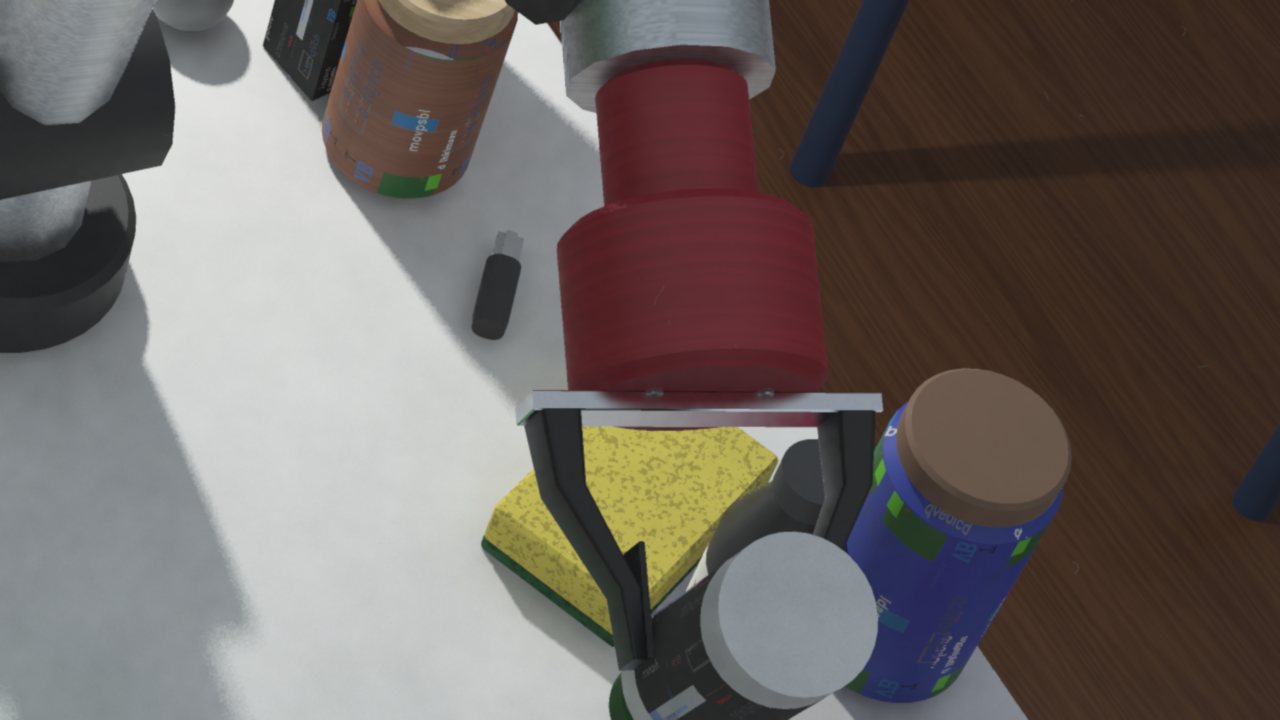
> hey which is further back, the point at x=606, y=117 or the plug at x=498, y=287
the plug at x=498, y=287
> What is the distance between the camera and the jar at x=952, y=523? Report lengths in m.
1.44 m
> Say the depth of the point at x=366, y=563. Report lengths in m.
1.51 m
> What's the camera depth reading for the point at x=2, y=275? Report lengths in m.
1.50 m
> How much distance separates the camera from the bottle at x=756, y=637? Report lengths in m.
1.01 m
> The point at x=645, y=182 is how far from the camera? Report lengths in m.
1.09 m
